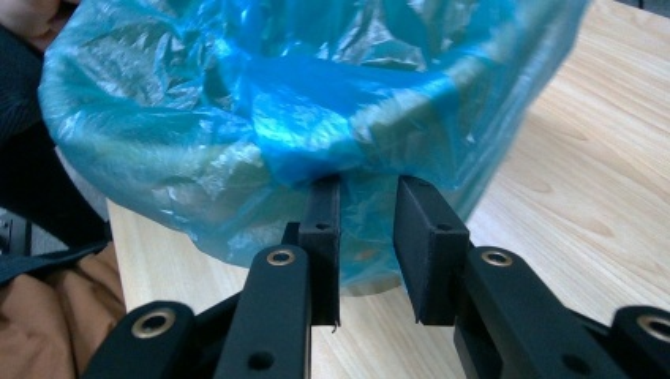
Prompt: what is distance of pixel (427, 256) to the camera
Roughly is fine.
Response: 74 mm

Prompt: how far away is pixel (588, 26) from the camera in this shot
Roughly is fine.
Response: 373 mm

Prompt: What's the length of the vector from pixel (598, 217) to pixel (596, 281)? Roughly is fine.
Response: 52 mm

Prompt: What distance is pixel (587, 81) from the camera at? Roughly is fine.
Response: 331 mm

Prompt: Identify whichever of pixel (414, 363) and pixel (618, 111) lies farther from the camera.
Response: pixel (618, 111)

